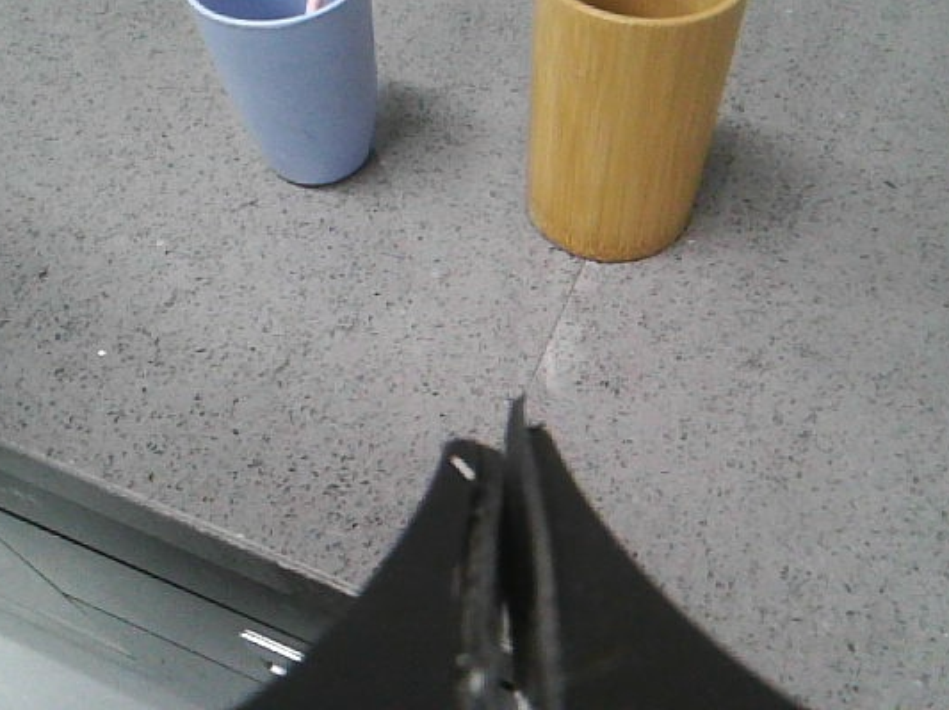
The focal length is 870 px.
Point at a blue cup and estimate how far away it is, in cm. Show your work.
Location: (298, 70)
Endpoints: (214, 60), (372, 47)
Span in the image = √((372 - 214)² + (60 - 47)²) = 159 px
True span ≈ 6.8 cm
Distance from the camera = focal length · true span / span in the image = 870 · 6.8 / 159 = 37.2 cm
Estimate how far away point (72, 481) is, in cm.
34.8
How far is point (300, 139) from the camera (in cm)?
40.8
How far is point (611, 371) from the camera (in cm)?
36.9
